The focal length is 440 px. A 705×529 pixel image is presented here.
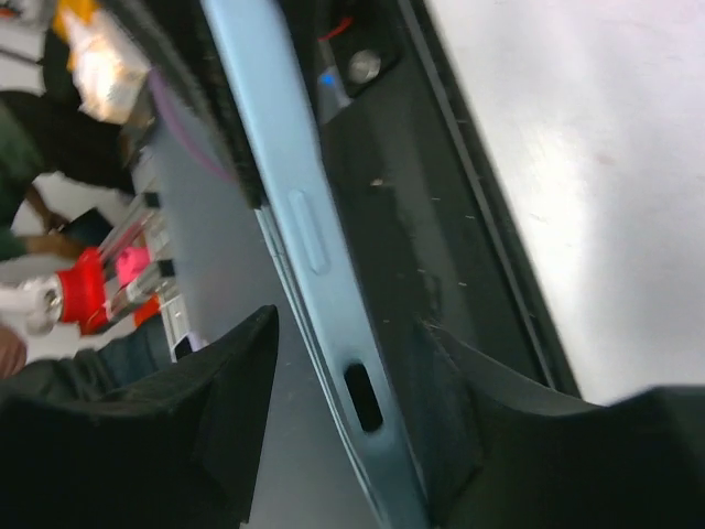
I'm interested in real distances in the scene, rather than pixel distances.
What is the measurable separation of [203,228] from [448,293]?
402 mm

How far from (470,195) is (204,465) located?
300mm

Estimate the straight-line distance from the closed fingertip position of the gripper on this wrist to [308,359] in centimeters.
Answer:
33.8

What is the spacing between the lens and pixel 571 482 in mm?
47

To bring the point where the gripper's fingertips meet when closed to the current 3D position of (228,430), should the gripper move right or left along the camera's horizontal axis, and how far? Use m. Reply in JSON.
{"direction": "left", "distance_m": 0.021}

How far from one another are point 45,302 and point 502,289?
0.876 metres

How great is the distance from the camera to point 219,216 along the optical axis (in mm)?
587

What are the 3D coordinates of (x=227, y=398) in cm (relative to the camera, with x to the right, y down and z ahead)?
(-2.4, 2.7, 8.5)

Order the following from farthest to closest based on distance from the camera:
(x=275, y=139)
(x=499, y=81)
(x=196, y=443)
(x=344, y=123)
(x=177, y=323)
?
(x=177, y=323), (x=344, y=123), (x=499, y=81), (x=275, y=139), (x=196, y=443)

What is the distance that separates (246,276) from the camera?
55.2cm

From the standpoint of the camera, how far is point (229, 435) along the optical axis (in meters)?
0.087

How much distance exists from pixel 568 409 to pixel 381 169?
346mm

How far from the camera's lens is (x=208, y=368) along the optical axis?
3.52 inches

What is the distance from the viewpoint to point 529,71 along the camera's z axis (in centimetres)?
29.9

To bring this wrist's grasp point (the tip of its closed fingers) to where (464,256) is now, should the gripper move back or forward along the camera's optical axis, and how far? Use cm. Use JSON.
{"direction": "forward", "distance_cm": 19.1}

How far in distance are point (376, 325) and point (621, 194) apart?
22.4 cm

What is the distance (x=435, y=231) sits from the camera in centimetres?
35.6

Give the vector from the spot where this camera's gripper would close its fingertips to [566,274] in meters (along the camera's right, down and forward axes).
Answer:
(0.148, -0.011, 0.140)

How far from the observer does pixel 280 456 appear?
1.701 ft

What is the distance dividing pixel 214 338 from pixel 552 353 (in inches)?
18.16

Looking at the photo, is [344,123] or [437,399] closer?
[437,399]

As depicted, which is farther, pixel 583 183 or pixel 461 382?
pixel 583 183

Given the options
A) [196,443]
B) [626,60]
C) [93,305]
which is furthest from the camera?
[93,305]

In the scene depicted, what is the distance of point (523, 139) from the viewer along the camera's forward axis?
30.5 cm

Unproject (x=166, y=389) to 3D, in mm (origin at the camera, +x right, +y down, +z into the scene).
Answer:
(-33, 23, 77)

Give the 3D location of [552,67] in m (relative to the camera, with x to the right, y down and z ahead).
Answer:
(0.136, -0.131, 0.289)

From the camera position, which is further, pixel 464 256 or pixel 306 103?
pixel 464 256
